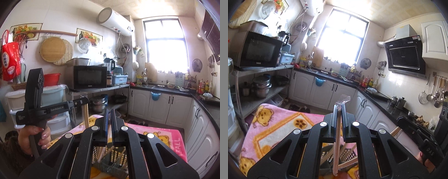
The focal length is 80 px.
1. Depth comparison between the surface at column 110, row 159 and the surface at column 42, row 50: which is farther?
The surface at column 42, row 50
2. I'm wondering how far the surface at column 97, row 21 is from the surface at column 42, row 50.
116.4 cm
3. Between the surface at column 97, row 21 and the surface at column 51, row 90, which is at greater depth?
The surface at column 97, row 21
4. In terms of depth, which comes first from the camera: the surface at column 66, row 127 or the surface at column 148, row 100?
The surface at column 66, row 127
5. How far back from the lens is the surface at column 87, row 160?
4.0 cm
